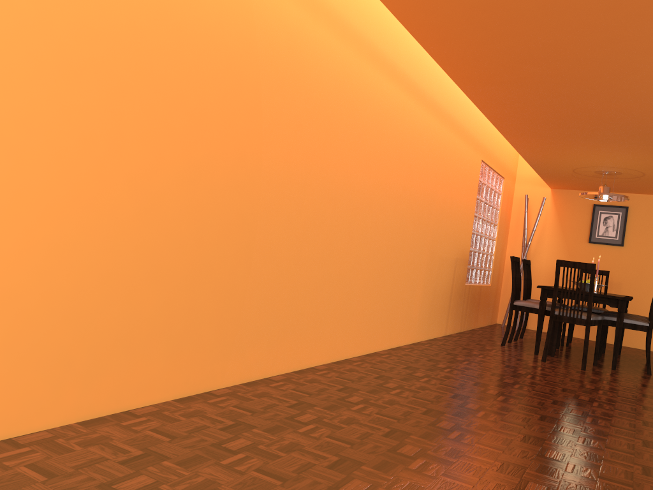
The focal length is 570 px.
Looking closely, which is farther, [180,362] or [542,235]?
[542,235]

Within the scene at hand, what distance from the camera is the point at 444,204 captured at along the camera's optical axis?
4719mm

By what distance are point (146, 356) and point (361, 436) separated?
82 cm

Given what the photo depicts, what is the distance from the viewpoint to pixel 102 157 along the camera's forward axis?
1.77m

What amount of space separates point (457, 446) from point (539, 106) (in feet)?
7.77

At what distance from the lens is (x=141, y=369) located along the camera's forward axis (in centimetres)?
201

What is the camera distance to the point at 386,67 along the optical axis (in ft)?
11.4

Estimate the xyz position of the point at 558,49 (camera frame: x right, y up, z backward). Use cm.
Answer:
(108, 91, -264)

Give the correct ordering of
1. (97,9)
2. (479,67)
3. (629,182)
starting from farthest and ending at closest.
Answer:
(629,182) → (479,67) → (97,9)

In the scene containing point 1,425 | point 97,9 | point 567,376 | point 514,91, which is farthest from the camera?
point 567,376

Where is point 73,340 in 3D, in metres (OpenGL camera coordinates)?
(-0.79, -0.30, -1.76)

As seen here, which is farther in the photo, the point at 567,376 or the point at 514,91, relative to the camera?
the point at 567,376

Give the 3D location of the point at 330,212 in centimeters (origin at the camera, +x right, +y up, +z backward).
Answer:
(2, 18, -306)

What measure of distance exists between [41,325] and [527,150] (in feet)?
13.9

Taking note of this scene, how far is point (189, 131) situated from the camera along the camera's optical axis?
82.2 inches

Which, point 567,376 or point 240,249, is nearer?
point 240,249

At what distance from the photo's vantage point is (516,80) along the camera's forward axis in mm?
3133

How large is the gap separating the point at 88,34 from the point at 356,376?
206 centimetres

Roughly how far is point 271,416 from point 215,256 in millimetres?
664

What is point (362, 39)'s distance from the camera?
3.16 m

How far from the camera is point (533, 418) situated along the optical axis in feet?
8.58

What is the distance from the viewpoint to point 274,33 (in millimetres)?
2461

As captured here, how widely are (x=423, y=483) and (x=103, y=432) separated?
3.23 feet
